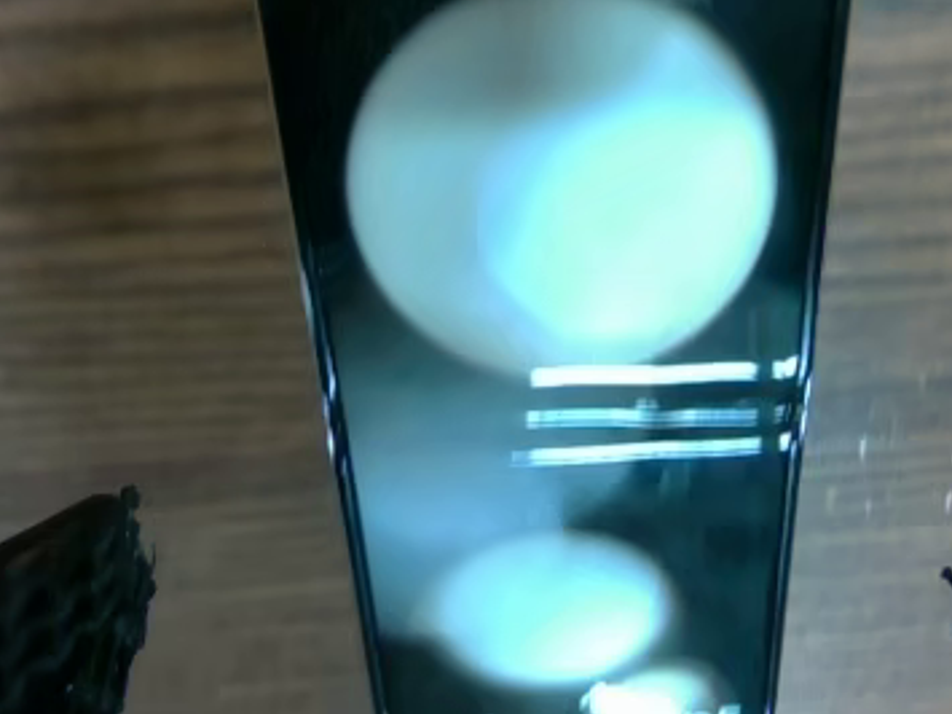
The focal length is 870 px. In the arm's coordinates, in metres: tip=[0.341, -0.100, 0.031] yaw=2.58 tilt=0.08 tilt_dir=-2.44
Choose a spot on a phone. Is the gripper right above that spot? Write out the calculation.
Phone: at (567, 213)
Spot straight below the gripper: (554, 376)
Error right in the picture ≈ 0.002 m
Error up in the picture ≈ 0.026 m
Picture right, in the arm's axes = (cos(yaw), sin(yaw)) = (cos(2.58), sin(2.58)) = (-0.846, 0.533)
Picture up, in the arm's axes = (-sin(yaw), cos(yaw)) = (-0.533, -0.846)
Move = error right * picture right + error up * picture up = 0.002 * (-0.846, 0.533) + 0.026 * (-0.533, -0.846) = (-0.016, -0.021) m
Target = tip + move = (0.341, -0.100) + (-0.016, -0.021) = (0.325, -0.121) m
Length of the move = sqrt((-0.016)^2 + (-0.021)^2) = 0.026 m
Lined up (within 0.02 m)? 0.026 >= 0.02, so no
